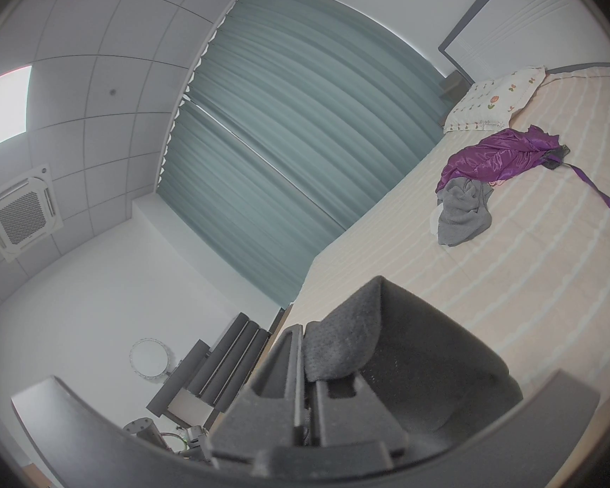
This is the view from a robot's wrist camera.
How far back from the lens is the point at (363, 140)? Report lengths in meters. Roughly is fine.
About 1.42 meters
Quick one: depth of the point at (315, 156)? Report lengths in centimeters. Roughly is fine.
About 161 centimeters
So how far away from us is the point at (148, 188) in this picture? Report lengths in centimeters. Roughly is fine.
About 227 centimeters
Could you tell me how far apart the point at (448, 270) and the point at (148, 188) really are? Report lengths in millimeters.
About 3542 millimeters
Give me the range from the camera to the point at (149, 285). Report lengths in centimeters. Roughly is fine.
About 200 centimeters
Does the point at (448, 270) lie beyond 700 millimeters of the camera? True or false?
False
